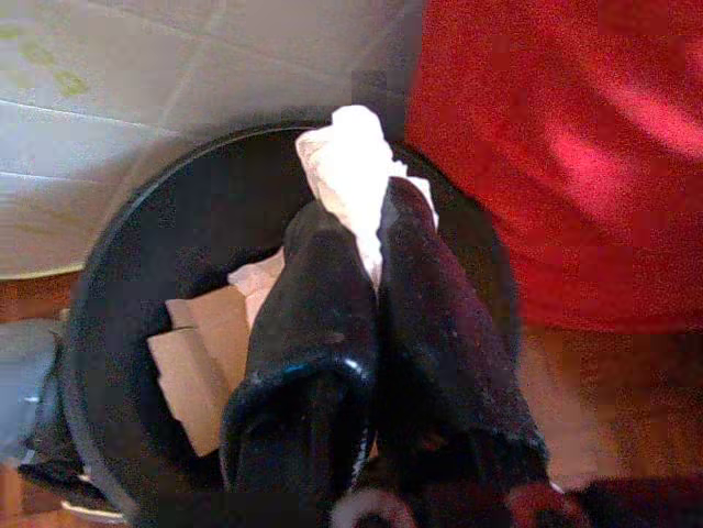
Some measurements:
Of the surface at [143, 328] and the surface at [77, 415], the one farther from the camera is the surface at [143, 328].
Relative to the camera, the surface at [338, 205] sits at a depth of 7.2 centimeters.
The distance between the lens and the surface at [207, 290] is 42.9 centimeters.
